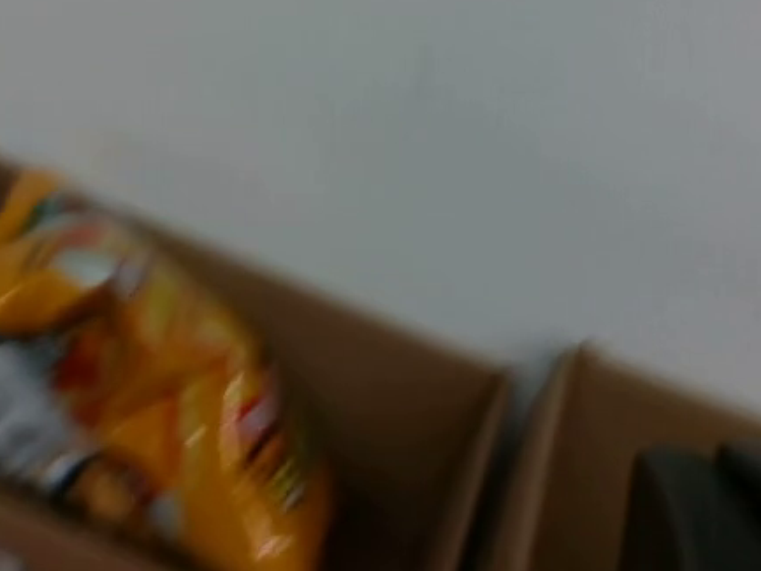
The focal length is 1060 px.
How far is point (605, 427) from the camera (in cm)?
50.1
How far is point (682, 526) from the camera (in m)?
0.096
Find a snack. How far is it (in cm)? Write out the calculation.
Position in the image: (199, 459)
Edge pixels: (86, 509), (217, 301)
Size in the image = √((217 − 86)² + (509 − 301)²) = 246 px
Actual size ≈ 10.7 cm
Distance from the camera = focal length × actual size ÷ size in the image = 1060 × 10.7 ÷ 246 = 46.1 cm
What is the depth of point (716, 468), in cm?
10.7
